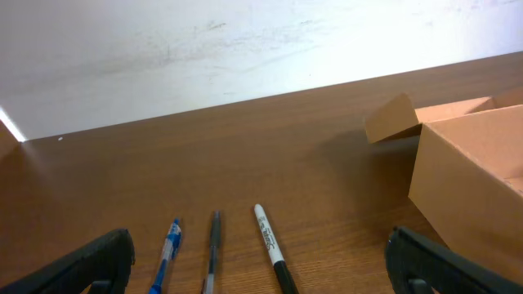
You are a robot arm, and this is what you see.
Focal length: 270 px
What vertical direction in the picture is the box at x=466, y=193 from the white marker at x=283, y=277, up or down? Up
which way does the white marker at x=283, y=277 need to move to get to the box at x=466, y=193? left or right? Right
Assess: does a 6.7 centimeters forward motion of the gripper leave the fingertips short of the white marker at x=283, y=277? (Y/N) Y
